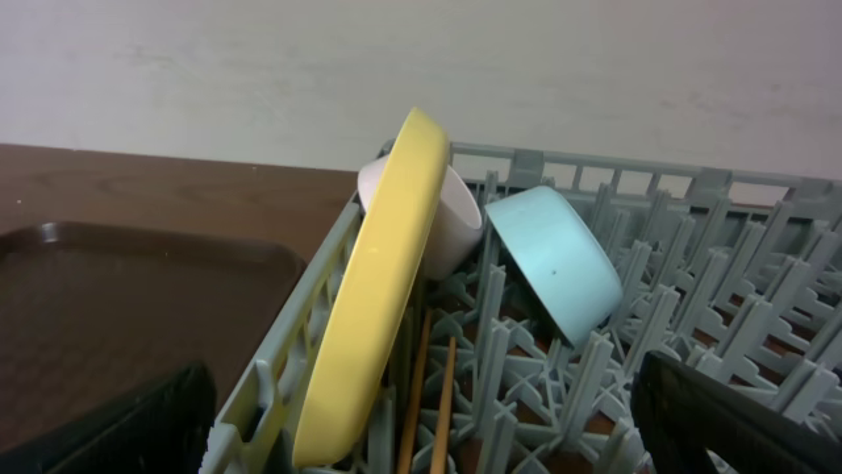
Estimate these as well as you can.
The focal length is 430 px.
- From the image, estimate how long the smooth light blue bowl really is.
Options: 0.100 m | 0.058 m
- 0.100 m
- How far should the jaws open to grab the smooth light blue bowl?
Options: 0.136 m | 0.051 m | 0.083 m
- 0.051 m
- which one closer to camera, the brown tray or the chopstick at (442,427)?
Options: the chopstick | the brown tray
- the chopstick
